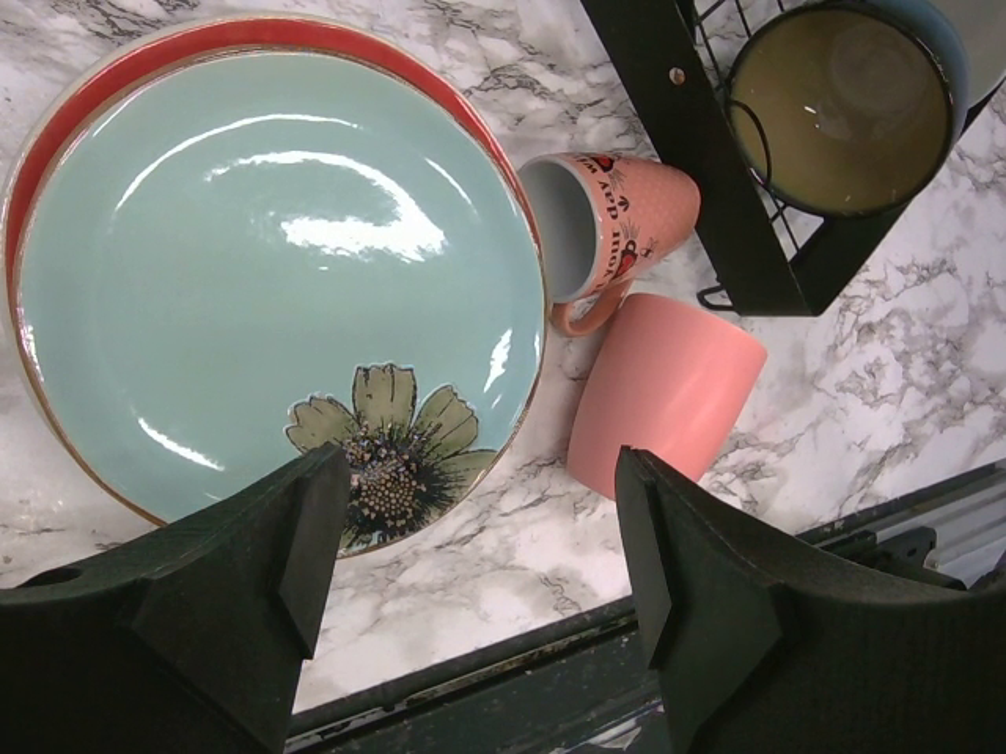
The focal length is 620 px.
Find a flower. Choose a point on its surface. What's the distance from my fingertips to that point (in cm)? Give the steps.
Where the fingertips would meet: pixel (480, 463), depth ≈ 14.9 cm
Flower: pixel (414, 464), depth ≈ 27.5 cm
Ahead = object depth - fingertip depth = 27.5 - 14.9 = 12.6 cm
Right of the fingertips ≈ -3.5 cm
Down from the fingertips ≈ 1.7 cm
Straight-line distance = √(ahead² + right² + down²) = √(12.6² + (-3.5)² + 1.7²) = 13.2 cm
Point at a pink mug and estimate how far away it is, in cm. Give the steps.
Position in the image: (676, 373)
Edge pixels: (591, 373), (727, 437)
Size in pixels = √((727 - 591)² + (437 - 373)²) = 150 px
Real size ≈ 7.8 cm
Depth = focal length · real size / size in pixels = 620 · 7.8 / 150 = 32.2 cm
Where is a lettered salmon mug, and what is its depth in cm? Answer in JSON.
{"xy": [613, 212], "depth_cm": 27.1}
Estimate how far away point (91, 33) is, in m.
0.226
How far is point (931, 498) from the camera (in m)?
0.599
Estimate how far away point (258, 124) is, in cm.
22.1
